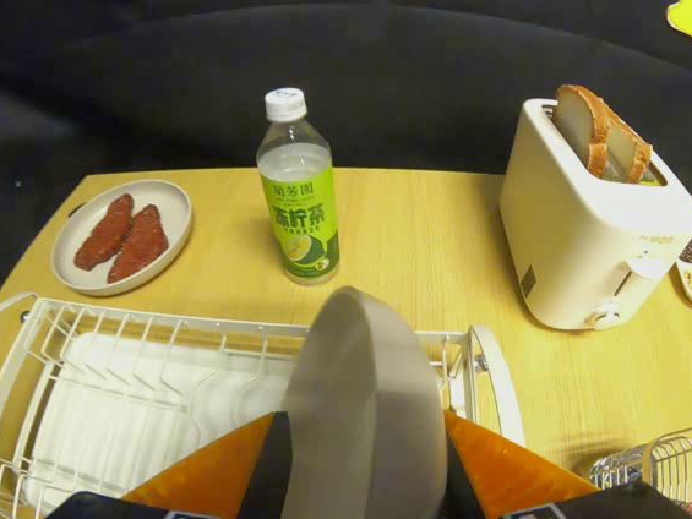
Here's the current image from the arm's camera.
Operator: In this picture, how far from the camera is the toaster?
Options: 25.3 centimetres | 9.9 centimetres | 6.2 centimetres | 15.8 centimetres
Robot: 25.3 centimetres
Operator: Measure the width of the bottle from the image.
Options: 2.8 centimetres | 5.7 centimetres | 11.5 centimetres | 23.3 centimetres
Robot: 5.7 centimetres
Operator: Which is the closer of the two, the wooden table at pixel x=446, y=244 or the bottle?
Options: the bottle | the wooden table
Robot: the bottle
